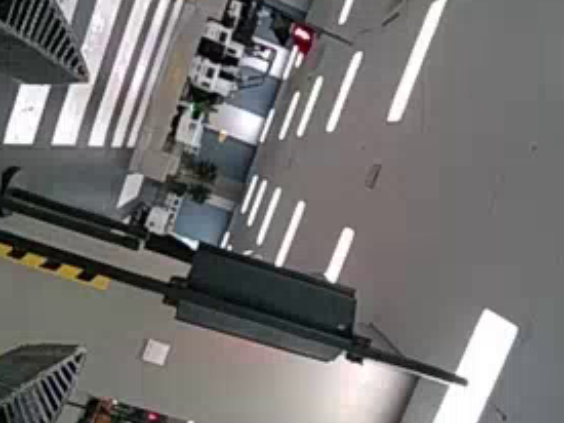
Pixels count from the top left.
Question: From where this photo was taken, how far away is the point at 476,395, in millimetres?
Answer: Roughly 2166 millimetres

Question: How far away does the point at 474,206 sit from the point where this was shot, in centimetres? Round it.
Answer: Roughly 269 centimetres

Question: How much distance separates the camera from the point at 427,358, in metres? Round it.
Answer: Roughly 2.61 metres

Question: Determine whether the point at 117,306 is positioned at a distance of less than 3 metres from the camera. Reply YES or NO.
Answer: YES

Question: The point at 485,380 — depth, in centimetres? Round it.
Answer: Roughly 215 centimetres

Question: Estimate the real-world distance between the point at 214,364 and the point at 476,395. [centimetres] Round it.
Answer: Roughly 131 centimetres

